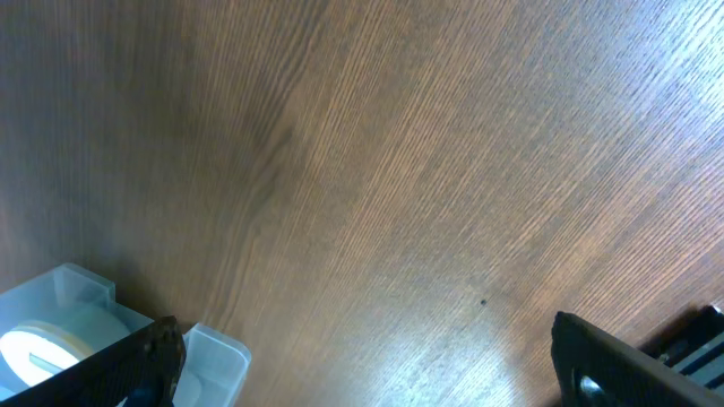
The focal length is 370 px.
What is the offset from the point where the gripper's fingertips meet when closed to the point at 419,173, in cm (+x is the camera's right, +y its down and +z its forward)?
(4.4, -5.5, 17.0)

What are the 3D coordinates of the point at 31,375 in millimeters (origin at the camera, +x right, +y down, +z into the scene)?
(-347, 184, 386)

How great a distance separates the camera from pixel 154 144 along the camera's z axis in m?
0.31

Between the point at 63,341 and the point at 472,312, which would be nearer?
the point at 472,312

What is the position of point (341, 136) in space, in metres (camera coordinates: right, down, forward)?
(-0.013, -0.048, 0.267)

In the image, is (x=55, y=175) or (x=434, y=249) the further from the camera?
(x=55, y=175)

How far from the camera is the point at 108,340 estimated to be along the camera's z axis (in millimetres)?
382

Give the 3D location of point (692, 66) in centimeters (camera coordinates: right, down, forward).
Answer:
(18.4, -7.5, 20.0)

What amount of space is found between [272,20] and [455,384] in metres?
0.34

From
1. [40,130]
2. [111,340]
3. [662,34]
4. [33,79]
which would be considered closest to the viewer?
[662,34]

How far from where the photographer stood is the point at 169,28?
266mm

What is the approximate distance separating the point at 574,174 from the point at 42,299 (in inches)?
21.28

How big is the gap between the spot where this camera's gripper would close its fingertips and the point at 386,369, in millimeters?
291

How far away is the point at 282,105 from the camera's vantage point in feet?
0.88

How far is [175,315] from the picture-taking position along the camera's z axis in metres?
0.40

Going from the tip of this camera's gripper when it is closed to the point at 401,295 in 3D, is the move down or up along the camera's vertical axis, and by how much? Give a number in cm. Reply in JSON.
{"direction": "down", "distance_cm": 4.5}

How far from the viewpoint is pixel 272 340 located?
1.247 ft

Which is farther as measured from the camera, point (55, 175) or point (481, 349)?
point (55, 175)

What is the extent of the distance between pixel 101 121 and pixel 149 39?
9.6 centimetres

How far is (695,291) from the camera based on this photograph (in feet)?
0.82

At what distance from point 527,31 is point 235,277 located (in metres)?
0.31

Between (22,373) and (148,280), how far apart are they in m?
0.17

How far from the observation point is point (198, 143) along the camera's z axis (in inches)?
11.85

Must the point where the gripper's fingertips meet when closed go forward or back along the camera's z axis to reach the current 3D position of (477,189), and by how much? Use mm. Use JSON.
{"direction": "forward", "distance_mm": 164}

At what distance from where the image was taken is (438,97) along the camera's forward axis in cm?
24.0

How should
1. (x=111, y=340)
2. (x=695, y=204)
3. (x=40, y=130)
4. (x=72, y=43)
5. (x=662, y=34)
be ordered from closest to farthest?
(x=662, y=34) < (x=695, y=204) < (x=72, y=43) < (x=40, y=130) < (x=111, y=340)

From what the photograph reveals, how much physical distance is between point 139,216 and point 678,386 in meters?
0.40
